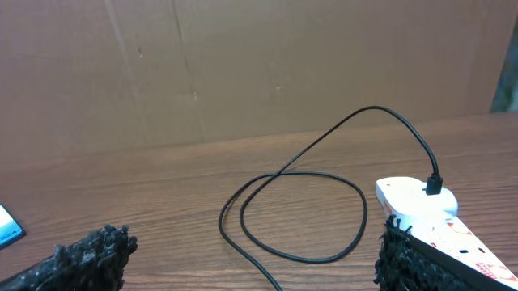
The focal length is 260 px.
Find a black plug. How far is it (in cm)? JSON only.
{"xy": [434, 183], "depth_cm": 28.0}
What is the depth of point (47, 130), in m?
0.67
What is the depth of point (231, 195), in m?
0.43
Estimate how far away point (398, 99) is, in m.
0.58
